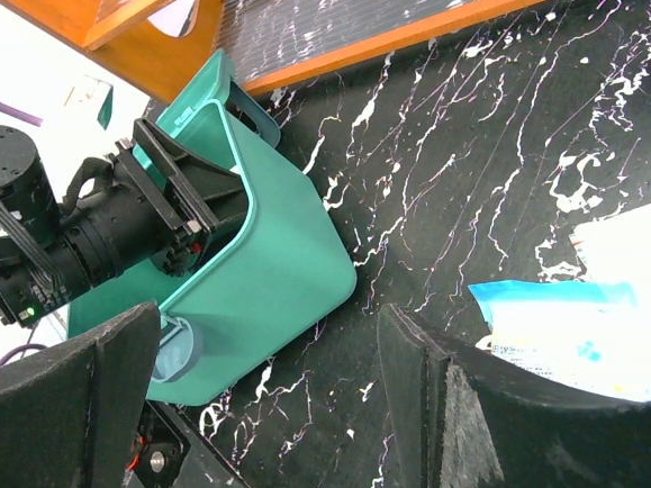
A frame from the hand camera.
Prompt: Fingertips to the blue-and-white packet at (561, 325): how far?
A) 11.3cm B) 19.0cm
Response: B

